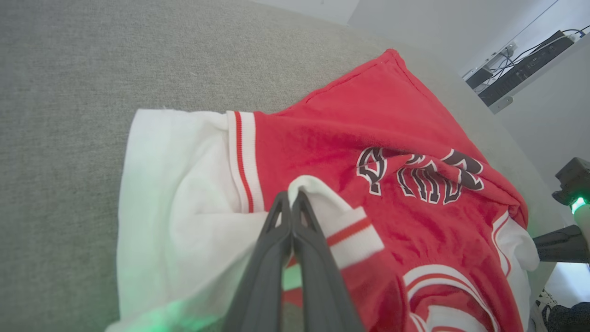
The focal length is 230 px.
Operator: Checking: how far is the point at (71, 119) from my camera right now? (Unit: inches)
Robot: about 4.7 in
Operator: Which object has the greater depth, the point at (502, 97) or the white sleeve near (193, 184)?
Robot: the point at (502, 97)
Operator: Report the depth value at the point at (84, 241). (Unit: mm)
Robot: about 96 mm
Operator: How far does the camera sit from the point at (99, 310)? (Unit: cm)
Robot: about 8.8 cm
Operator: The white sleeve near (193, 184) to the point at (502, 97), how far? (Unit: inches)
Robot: about 60.1 in
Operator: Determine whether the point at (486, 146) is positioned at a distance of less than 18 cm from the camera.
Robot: nope
